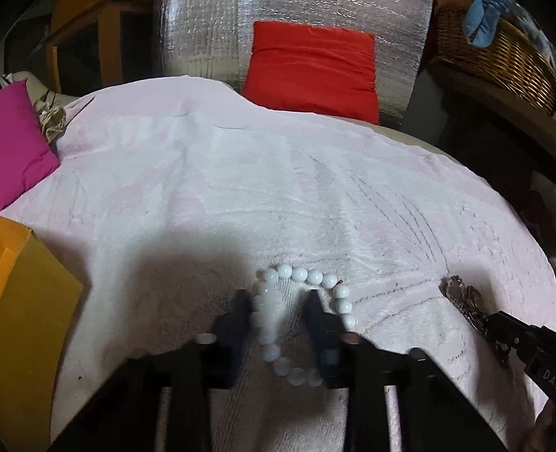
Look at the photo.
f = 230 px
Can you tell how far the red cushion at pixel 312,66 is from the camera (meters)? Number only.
0.530
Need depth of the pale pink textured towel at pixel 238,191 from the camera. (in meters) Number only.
0.203
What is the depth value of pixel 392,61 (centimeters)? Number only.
58.9
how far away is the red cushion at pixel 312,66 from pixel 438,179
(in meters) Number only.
0.483
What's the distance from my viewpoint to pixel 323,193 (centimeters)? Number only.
21.1
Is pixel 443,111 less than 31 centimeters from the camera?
No.
